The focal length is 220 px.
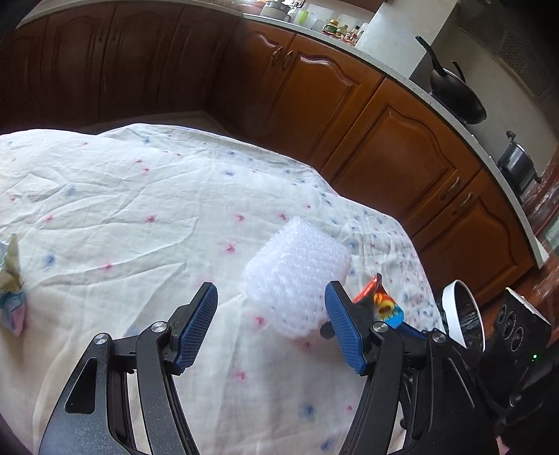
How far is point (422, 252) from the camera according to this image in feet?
2.086

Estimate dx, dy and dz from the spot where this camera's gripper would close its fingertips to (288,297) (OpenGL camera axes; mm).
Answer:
(11, -4, 9)

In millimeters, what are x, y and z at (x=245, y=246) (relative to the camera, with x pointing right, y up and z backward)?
(-20, -14, -186)

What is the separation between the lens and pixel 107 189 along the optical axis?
0.510ft

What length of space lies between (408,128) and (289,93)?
504mm

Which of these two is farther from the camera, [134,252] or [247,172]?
[247,172]

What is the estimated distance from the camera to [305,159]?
858mm

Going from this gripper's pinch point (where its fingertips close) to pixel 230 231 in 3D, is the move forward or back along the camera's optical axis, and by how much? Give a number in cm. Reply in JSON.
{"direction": "forward", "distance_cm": 5.8}

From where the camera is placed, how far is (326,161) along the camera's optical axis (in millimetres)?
795

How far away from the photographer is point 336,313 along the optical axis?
0.317ft

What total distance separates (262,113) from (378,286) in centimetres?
97.9

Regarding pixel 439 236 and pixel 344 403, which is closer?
pixel 344 403

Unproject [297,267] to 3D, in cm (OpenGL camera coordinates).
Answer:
(1.7, -2.2, -12.7)

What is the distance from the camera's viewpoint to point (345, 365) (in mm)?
150

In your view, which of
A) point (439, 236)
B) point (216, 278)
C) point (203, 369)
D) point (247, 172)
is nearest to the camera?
point (203, 369)

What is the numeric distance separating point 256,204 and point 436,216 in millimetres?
668

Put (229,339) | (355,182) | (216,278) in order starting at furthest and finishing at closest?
(355,182) → (216,278) → (229,339)

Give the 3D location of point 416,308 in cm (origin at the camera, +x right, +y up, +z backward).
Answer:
(20.3, -10.7, -23.2)

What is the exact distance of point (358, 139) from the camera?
672 mm

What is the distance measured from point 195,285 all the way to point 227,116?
1154 mm

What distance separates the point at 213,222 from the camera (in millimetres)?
187

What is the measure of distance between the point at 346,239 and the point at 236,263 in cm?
14.3

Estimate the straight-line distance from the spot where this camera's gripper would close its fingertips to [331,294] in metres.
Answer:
0.041

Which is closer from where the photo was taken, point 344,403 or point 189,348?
point 189,348

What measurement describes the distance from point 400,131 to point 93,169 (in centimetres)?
77.2

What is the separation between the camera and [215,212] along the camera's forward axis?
7.64 inches

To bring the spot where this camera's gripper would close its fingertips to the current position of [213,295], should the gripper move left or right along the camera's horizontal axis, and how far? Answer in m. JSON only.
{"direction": "left", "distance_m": 0.030}
